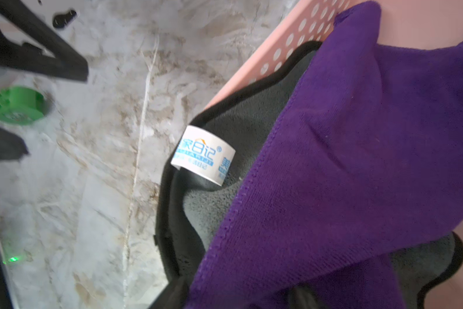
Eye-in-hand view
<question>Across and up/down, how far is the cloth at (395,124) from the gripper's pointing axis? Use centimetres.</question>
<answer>It's 12.4 centimetres right and 5.1 centimetres up.</answer>
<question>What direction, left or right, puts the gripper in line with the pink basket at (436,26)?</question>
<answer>It's right for the pink basket at (436,26).</answer>
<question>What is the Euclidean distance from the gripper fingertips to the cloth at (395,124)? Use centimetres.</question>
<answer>roughly 16.4 centimetres</answer>
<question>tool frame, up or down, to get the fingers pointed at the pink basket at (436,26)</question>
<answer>Go up.</answer>
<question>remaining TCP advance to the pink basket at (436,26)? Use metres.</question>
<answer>Roughly 0.176 metres ahead of the tips.</answer>
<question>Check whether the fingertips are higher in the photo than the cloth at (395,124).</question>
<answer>No.</answer>
